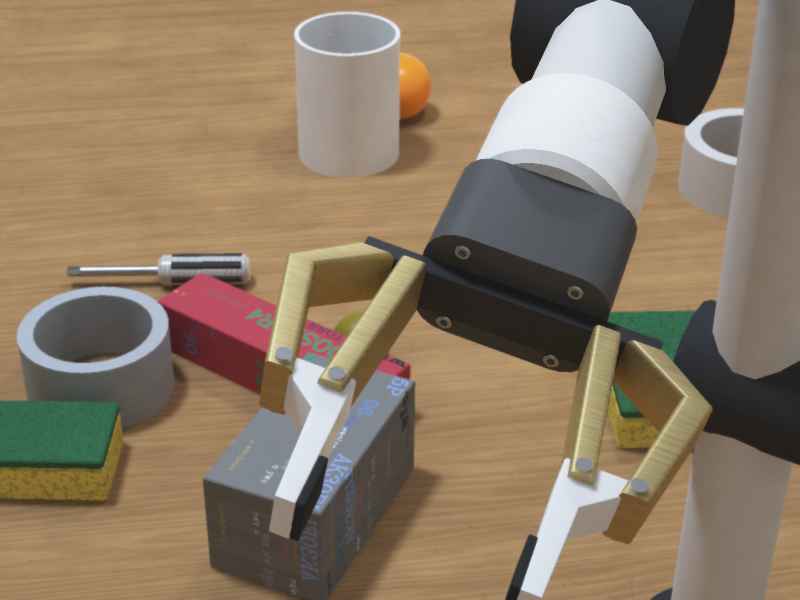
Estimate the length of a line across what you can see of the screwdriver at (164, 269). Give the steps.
True span ≈ 13.2 cm
Opposite edges: (67, 271), (249, 269)
Span in pixels = √((249 - 67)² + (271 - 269)²) = 182 px
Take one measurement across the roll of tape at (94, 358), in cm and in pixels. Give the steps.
True span ≈ 9.3 cm
Opposite edges: (22, 366), (170, 351)
Span in pixels = √((170 - 22)² + (366 - 351)²) = 149 px
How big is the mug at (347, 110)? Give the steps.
True span ≈ 13.8 cm
Opposite edges: (347, 12), (347, 177)
Span in pixels = 177 - 12 = 165 px
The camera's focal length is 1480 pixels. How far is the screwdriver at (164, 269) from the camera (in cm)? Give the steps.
Depth = focal length · true span / span in pixels = 1480 · 13.2 / 182 = 107.3 cm
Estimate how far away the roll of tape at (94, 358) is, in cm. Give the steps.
Depth = focal length · true span / span in pixels = 1480 · 9.3 / 149 = 92.4 cm
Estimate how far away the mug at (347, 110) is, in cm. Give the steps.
Depth = focal length · true span / span in pixels = 1480 · 13.8 / 165 = 123.8 cm
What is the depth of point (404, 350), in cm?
101.5
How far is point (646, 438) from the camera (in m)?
0.924
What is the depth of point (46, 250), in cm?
111.8
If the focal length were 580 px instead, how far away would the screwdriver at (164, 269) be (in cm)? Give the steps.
Depth = focal length · true span / span in pixels = 580 · 13.2 / 182 = 42.1 cm
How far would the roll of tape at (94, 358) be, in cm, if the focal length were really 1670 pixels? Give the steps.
Depth = focal length · true span / span in pixels = 1670 · 9.3 / 149 = 104.2 cm
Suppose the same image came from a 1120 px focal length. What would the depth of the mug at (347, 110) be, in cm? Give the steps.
Depth = focal length · true span / span in pixels = 1120 · 13.8 / 165 = 93.7 cm
